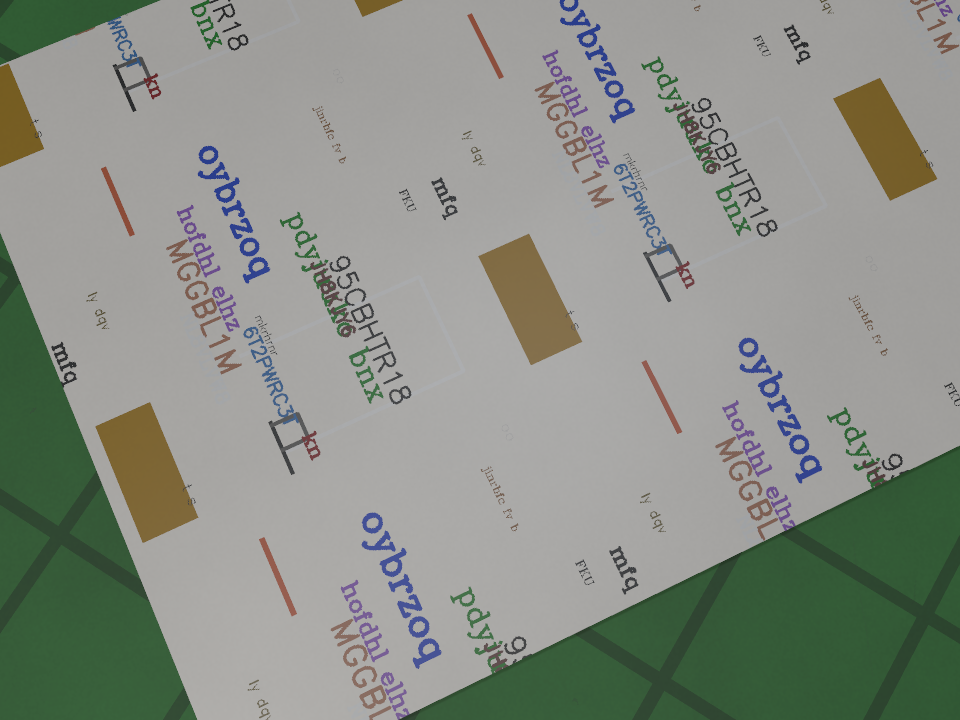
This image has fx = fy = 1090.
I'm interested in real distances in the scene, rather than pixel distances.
Q1. Straight-line distance, the spot at (623, 479) to the spot at (370, 221)?
A1. The distance is about 7.6 cm.

Q2. How far is the spot at (738, 560) from where the picture was taken?
A2. Looks like 23.0 cm.

Q3. What's the distance to the spot at (720, 533) from the camera position?
A3. It's 22.0 cm away.

Q4. What's the camera depth reading for the spot at (67, 279)?
A4. 22.7 cm from the camera.

Q5. So is the spot at (370, 221) further from the camera than 48 cm, would you say? Reply YES or NO.
A5. NO

